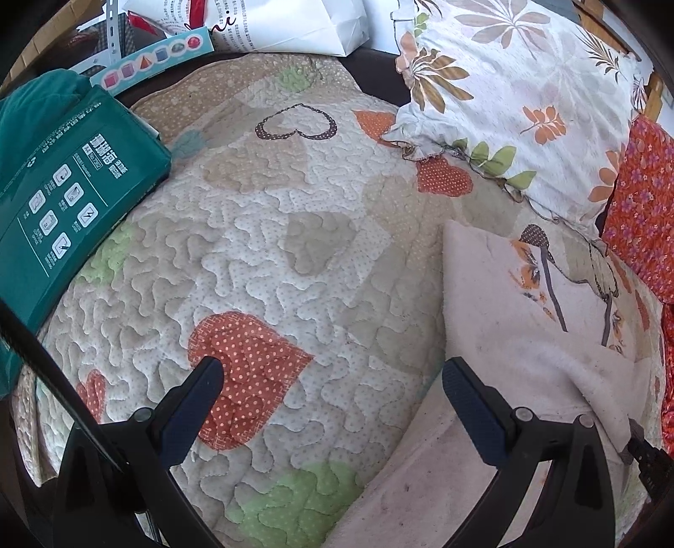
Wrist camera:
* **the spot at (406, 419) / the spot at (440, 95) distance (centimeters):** 38.8
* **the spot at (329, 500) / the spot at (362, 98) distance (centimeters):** 53.3
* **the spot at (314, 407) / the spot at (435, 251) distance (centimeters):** 17.6
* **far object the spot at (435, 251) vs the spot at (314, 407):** spot at (435, 251)
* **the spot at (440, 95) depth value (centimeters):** 27.2
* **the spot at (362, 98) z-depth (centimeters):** 37.9
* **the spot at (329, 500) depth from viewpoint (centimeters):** 11.9
